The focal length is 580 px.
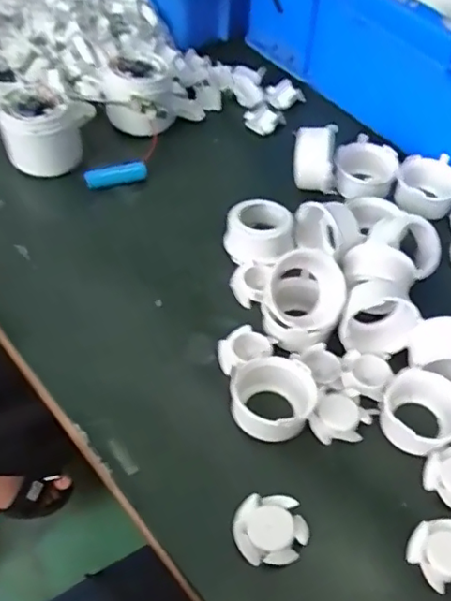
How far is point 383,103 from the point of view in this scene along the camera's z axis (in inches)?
27.74

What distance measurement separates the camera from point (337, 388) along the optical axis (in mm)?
383

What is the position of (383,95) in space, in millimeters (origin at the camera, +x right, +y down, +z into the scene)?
(185, -230, 698)

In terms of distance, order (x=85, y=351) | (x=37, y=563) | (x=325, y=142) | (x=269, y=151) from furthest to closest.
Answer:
(x=37, y=563)
(x=269, y=151)
(x=325, y=142)
(x=85, y=351)

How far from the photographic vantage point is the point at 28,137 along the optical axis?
1.614ft

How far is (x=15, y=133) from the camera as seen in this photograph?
1.605 feet

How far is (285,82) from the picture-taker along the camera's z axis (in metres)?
0.620

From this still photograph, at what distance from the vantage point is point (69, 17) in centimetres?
59.7

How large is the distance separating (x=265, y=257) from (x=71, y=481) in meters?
0.661

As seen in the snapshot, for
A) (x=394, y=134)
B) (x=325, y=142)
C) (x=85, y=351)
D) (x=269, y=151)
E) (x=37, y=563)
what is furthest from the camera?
(x=37, y=563)

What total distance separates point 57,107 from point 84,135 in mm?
49

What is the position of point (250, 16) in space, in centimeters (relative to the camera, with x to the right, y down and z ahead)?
(2.9, -28.1, 63.9)

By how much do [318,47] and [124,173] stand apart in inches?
10.18

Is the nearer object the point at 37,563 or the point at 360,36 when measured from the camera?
the point at 360,36

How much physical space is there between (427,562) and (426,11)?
1.358 ft

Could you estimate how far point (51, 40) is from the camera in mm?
615

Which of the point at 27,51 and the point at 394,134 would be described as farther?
the point at 394,134

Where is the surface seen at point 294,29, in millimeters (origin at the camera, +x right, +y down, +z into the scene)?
(74, -272, 642)

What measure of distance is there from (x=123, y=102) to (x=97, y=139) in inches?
1.72

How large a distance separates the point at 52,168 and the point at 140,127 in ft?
0.280

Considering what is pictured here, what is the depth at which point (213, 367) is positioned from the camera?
1.308 ft

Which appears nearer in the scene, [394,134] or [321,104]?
[321,104]

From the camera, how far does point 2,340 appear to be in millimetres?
403
